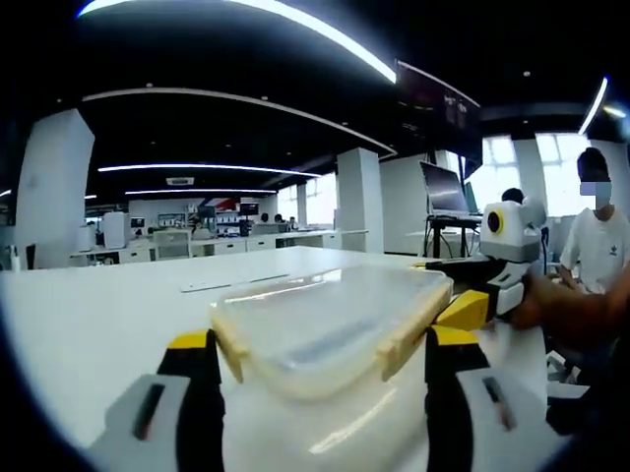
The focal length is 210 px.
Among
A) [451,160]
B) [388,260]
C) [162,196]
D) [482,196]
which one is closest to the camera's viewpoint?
[388,260]

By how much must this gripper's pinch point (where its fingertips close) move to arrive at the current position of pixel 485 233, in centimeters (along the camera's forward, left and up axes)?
(6.3, -19.7, 5.2)

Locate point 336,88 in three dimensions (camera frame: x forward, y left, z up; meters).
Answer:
(2.434, -0.226, 2.091)

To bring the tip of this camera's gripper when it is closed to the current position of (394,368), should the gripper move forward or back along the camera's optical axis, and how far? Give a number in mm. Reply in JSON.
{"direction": "back", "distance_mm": 48}

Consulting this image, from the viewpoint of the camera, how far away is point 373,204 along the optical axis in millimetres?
4472

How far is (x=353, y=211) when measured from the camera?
14.786 ft

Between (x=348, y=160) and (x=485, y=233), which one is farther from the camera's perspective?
(x=348, y=160)

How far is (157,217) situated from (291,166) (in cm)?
436.7

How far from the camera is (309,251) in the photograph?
1.052m

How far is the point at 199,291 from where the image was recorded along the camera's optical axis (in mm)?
397

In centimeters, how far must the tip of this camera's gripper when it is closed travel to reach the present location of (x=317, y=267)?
52.6

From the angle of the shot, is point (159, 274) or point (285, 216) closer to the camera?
point (159, 274)

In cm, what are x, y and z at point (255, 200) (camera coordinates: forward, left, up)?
(585.4, 191.1, 102.8)

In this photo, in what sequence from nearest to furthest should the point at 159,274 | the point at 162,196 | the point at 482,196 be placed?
the point at 159,274, the point at 482,196, the point at 162,196

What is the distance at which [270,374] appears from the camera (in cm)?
6.5

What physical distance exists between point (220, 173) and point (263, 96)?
3.465 meters

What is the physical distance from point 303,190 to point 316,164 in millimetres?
793

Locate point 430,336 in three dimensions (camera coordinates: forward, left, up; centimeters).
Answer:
(8.7, -5.7, -5.3)

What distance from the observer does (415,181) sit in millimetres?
4494

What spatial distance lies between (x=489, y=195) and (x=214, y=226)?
22.358 ft

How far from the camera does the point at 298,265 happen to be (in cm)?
68.7

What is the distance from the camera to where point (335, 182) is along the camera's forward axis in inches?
213.28

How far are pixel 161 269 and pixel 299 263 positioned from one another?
0.538 meters

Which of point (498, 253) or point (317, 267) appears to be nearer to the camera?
point (498, 253)

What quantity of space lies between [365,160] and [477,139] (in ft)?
12.397

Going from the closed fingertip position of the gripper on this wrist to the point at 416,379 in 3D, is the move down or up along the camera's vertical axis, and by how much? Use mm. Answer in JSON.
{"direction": "down", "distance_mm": 76}

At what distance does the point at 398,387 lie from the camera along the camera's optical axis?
5.11 inches
